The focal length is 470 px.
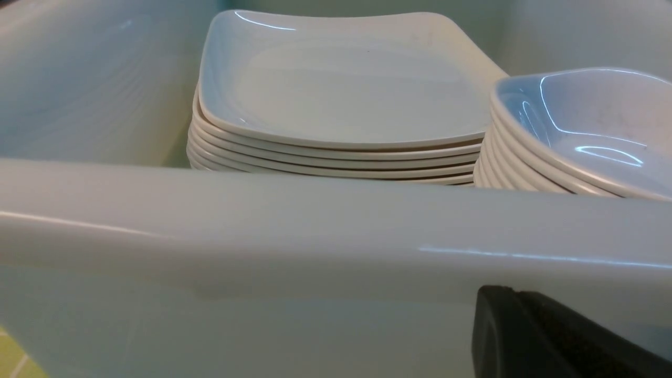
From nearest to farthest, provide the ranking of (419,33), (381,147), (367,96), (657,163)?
1. (657,163)
2. (381,147)
3. (367,96)
4. (419,33)

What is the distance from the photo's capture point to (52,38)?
25.7 cm

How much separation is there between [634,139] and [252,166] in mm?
207

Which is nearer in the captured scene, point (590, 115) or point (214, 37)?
point (590, 115)

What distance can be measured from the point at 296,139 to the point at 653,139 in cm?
18.2

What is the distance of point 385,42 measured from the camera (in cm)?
44.8

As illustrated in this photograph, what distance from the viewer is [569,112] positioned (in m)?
0.237

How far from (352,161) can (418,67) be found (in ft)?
0.521

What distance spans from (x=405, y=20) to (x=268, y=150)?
0.862 ft

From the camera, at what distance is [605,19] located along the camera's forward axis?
361 millimetres

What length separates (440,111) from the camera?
343mm

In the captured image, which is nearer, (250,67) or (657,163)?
(657,163)

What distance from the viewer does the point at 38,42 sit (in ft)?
0.813

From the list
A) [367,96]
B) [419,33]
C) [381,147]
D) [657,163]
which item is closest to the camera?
[657,163]

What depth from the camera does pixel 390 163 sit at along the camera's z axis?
0.957ft

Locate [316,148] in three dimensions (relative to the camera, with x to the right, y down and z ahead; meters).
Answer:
(-0.013, -0.028, 0.284)

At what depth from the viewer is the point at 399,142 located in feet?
0.949

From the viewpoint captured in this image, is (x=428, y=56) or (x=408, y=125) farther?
(x=428, y=56)

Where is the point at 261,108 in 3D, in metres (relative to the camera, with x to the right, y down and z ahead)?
(-0.053, -0.060, 0.326)

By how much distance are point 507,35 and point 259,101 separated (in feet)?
1.082

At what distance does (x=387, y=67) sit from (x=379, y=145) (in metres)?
0.143

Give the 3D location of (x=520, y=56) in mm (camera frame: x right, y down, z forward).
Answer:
(193, -147, 505)

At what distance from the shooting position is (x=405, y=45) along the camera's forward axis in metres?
0.443
